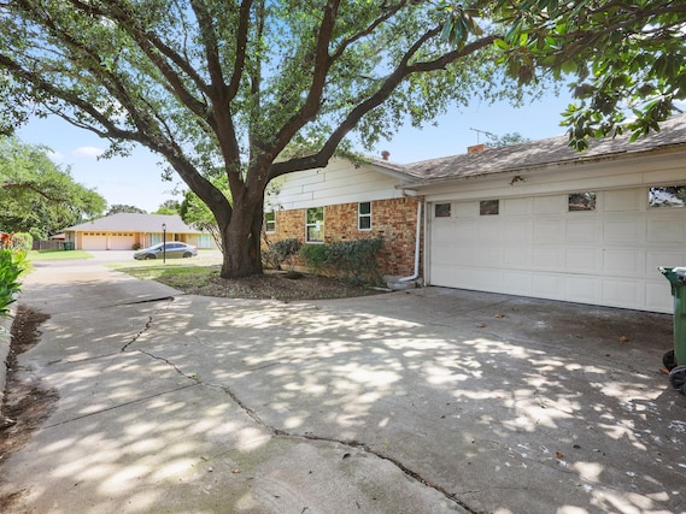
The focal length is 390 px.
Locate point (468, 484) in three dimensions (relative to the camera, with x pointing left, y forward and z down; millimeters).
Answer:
(-761, 2355, 1385)

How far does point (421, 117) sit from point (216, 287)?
7586 mm

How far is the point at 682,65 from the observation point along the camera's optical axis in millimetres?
4376

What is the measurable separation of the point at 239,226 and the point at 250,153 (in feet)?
7.31

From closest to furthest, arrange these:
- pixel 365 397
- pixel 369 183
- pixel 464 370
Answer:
pixel 365 397 → pixel 464 370 → pixel 369 183

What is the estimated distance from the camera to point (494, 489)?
2316 mm

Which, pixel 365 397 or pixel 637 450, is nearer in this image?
pixel 637 450

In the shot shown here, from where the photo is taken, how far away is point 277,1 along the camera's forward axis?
8.89 metres

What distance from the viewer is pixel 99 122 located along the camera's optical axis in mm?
9847

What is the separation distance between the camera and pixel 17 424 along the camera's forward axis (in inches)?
122

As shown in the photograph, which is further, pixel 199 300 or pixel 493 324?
pixel 199 300

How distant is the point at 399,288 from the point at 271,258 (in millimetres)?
6104

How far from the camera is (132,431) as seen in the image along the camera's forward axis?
2907mm

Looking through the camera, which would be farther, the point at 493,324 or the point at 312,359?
the point at 493,324

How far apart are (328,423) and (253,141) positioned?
29.8 ft

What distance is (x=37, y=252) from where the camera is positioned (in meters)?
42.8

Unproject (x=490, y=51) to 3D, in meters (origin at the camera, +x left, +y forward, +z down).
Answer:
(-3.56, 9.40, -5.00)

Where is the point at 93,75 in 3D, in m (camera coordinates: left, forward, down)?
(5.90, 9.02, -4.30)

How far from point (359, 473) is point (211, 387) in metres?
1.96

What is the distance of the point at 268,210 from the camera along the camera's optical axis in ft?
55.0

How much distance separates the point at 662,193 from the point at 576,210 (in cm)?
141

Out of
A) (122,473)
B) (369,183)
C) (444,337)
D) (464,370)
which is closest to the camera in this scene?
(122,473)

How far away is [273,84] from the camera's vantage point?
10.2 m
